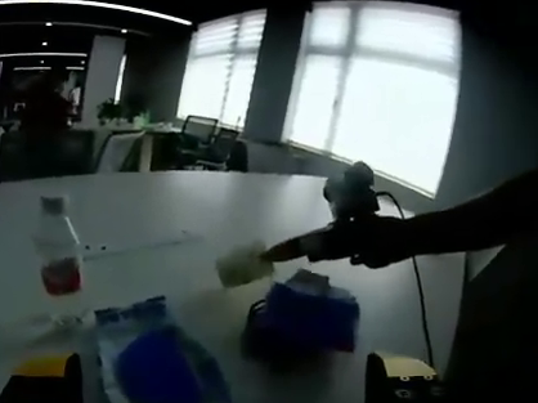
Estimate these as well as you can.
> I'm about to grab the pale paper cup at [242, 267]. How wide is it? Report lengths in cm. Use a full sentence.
The width of the pale paper cup at [242, 267] is 7.3 cm.
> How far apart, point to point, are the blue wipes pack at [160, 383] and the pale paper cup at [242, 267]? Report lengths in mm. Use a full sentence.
From the blue wipes pack at [160, 383] to the pale paper cup at [242, 267] it is 216 mm.
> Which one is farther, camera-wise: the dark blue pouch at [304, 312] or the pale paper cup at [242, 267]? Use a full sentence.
Seen from the camera, of the dark blue pouch at [304, 312] and the pale paper cup at [242, 267] the further one is the pale paper cup.
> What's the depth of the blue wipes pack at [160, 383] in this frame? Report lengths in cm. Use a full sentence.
The blue wipes pack at [160, 383] lies at roughly 24.8 cm from the camera.
